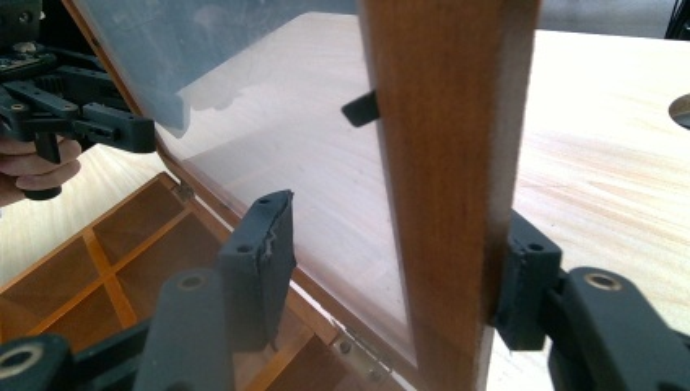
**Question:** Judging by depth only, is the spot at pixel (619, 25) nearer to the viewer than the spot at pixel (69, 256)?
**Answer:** No

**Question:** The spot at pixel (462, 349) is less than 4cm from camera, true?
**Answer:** No

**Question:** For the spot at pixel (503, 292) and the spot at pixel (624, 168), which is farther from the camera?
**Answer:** spot at pixel (624, 168)

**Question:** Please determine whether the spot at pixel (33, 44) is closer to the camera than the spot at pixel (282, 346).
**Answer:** No

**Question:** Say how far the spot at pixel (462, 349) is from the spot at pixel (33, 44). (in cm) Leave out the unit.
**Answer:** 33.2

